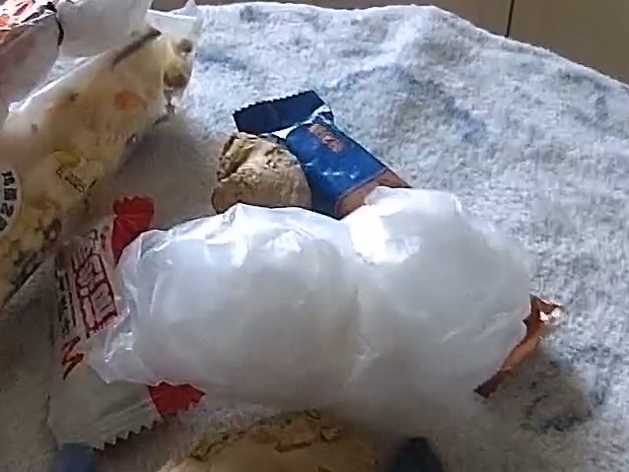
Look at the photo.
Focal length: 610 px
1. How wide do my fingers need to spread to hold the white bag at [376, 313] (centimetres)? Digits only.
3.5
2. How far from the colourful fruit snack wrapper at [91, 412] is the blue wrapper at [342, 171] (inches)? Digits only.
3.5
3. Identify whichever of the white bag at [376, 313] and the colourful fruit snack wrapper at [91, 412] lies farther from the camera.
colourful fruit snack wrapper
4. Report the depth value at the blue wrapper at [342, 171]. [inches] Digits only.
6.3
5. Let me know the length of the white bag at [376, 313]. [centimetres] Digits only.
7.7
